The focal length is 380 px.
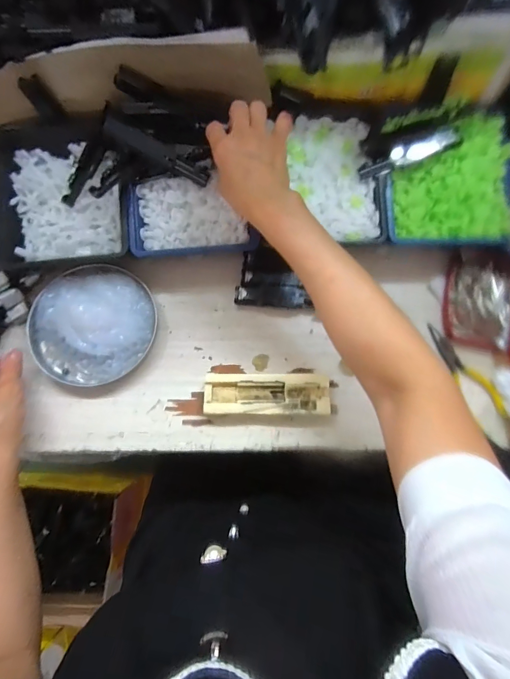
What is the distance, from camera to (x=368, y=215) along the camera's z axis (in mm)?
432

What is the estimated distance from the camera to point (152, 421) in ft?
1.40

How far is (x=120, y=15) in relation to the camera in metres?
0.36

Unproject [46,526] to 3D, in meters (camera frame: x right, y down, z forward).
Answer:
(-0.435, 0.391, 0.778)

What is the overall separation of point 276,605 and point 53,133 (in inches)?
23.72

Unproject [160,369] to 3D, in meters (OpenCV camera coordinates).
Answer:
(-0.111, 0.036, 0.444)

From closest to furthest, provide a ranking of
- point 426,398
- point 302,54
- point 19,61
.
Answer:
point 426,398 < point 302,54 < point 19,61

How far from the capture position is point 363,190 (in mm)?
435

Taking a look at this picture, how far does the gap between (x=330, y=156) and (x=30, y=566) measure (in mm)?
536

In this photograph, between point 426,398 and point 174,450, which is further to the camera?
point 174,450

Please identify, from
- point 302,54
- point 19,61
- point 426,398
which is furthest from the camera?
point 19,61

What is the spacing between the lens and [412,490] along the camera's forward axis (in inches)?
8.90

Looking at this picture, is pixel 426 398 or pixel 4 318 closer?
pixel 426 398

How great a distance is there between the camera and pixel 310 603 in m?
0.41

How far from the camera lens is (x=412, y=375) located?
0.27 meters

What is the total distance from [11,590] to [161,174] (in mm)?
442

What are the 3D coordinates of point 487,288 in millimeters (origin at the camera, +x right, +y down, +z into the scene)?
(289, -63, 465)

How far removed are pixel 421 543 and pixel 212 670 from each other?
0.13 meters

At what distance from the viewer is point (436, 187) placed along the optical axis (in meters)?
0.44

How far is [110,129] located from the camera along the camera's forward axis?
16.36 inches

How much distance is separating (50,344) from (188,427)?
195mm

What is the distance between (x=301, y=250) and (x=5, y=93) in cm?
36.9

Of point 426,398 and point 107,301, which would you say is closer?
point 426,398
